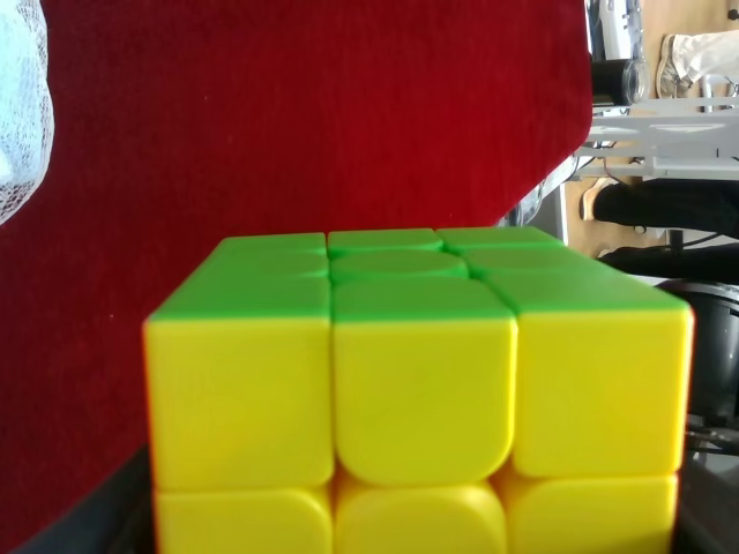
Q1. From where this photo was taken, how far away is pixel (240, 516)?
A1. 0.071 m

Q2. How far away does pixel (258, 373) sit from the point where this was shot?
A2. 0.069 m

Q3. Not the pixel distance, the real one: how far is pixel (521, 307) from pixel (413, 486)?
A3. 0.021 m

Q4. Does the gap between the lens and pixel (413, 486) exceed 0.14 m?
A4. No

